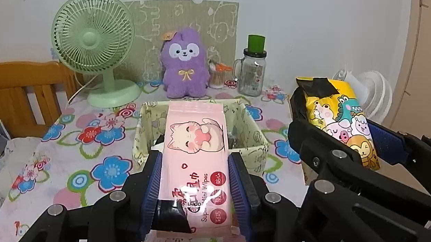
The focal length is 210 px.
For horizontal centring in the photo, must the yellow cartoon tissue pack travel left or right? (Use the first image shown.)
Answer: left
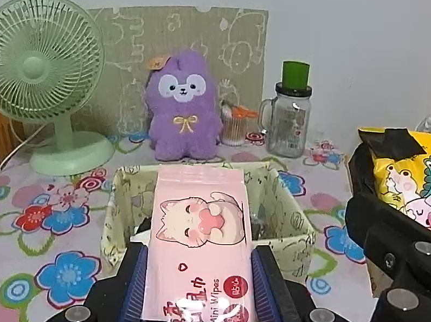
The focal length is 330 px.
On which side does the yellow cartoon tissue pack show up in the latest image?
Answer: right
